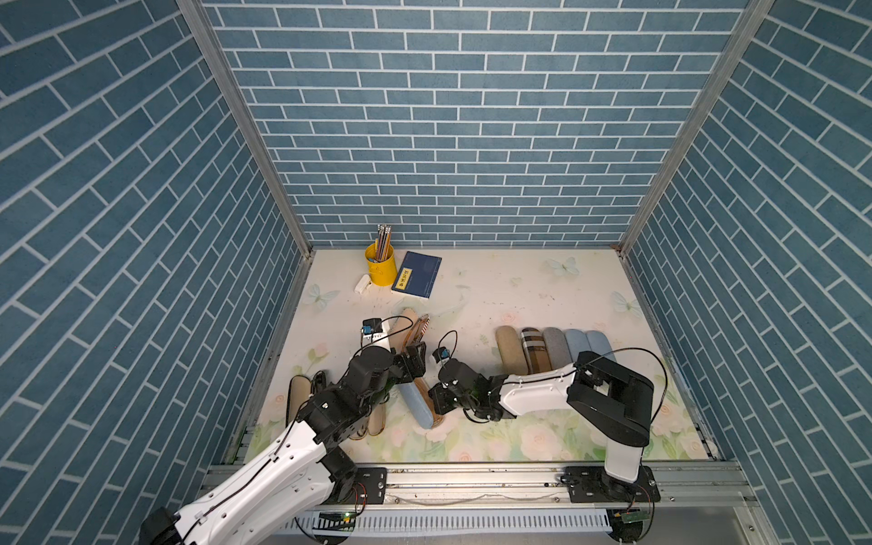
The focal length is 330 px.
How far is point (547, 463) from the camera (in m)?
0.789
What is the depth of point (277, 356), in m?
0.979
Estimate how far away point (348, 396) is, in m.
0.571
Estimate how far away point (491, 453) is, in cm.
79.8
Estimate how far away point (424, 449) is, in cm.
80.5
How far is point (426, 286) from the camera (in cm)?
111.0
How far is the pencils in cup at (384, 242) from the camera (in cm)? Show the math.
Opposite edges: (383, 260), (384, 223)
Real span ≈ 11.9 cm
Span in the image = √((384 − 383)² + (260 − 223)²) = 37 px
Depth = focal length × real span ÷ span in the image = 330 × 11.9 ÷ 37 = 106.1 cm
